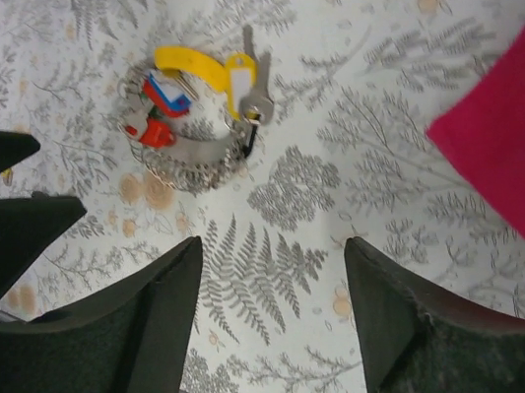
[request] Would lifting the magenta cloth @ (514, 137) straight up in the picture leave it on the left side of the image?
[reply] no
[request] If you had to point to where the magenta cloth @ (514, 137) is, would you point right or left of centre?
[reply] right
